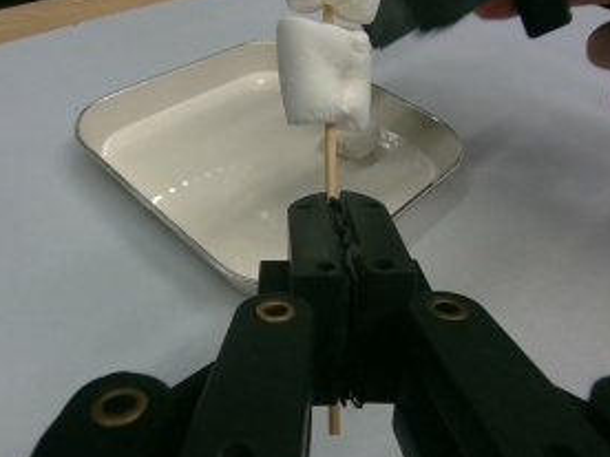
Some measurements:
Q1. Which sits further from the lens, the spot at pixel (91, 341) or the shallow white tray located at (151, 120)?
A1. the shallow white tray located at (151, 120)

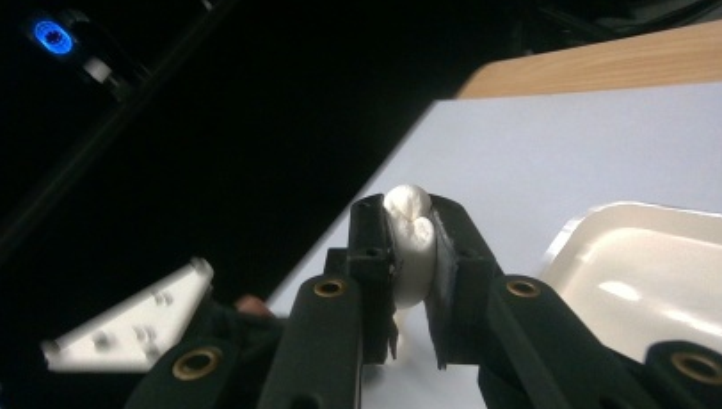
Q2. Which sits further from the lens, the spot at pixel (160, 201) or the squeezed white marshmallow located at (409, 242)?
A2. the spot at pixel (160, 201)

